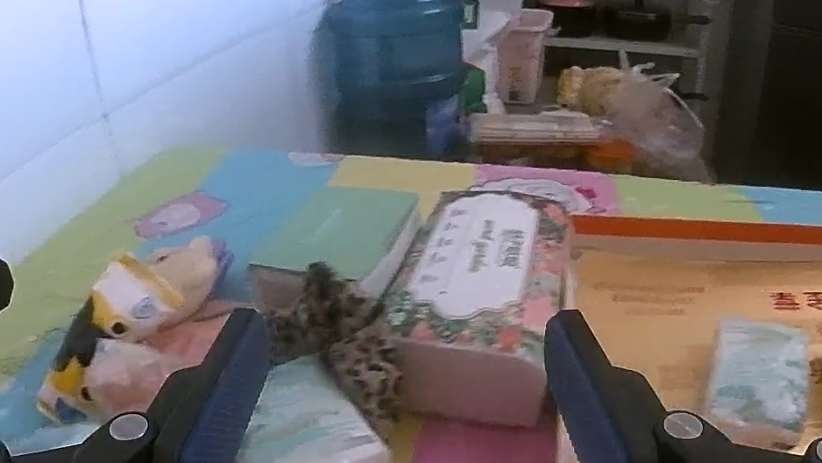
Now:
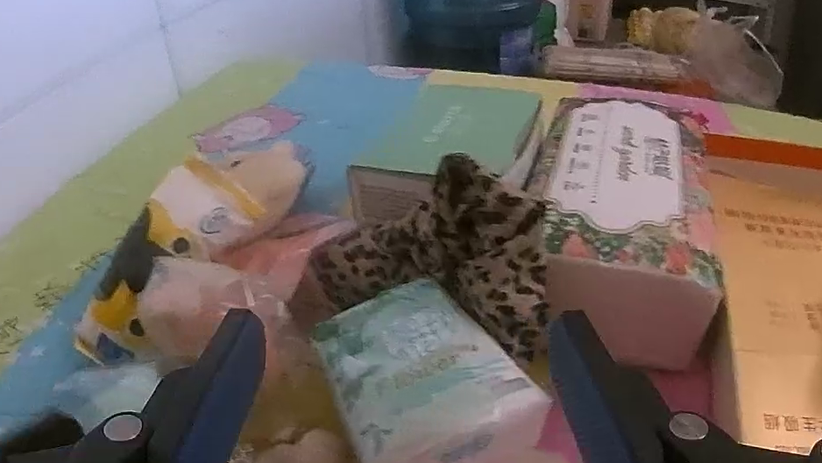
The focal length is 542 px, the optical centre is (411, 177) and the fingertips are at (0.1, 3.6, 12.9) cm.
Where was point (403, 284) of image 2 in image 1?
[290, 361]
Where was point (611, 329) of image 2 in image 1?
[457, 395]
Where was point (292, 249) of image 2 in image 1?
[206, 331]
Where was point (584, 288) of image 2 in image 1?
[430, 364]
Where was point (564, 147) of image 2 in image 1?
[430, 242]
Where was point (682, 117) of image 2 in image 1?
[546, 205]
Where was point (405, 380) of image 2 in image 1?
[278, 436]
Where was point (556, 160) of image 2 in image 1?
[422, 255]
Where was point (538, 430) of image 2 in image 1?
out of view
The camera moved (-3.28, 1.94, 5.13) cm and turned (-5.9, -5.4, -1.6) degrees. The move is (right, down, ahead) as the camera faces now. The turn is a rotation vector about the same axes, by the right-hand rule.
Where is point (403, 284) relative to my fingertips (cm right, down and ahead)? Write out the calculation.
Match in image 1: (290, 361)
Lens distortion: too large to triangulate
Depth ~ 19.4 cm
Right of the camera = (x - centre x) * depth / focal length = (403 - 411) * 19.4 / 542 = -0.3 cm
Down from the camera = (y - centre y) * depth / focal length = (284 - 177) * 19.4 / 542 = 3.8 cm
Offset = (right, down, depth) - fingertips = (-0.3, 3.8, 19.4) - (0.1, 3.6, 12.9) = (-0.4, 0.2, 6.5) cm
Is that point where the fingertips would close? no
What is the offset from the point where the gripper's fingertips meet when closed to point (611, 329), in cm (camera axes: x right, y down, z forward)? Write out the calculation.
Match in image 1: (457, 395)
Lens distortion: too large to triangulate
Depth ~ 19.1 cm
Right of the camera ~ 7.6 cm
Down from the camera ~ 5.8 cm
Offset = (right, down, depth) - fingertips = (7.6, 5.8, 19.1) - (0.1, 3.6, 12.9) = (7.5, 2.2, 6.2) cm
Is that point where the fingertips would close? no
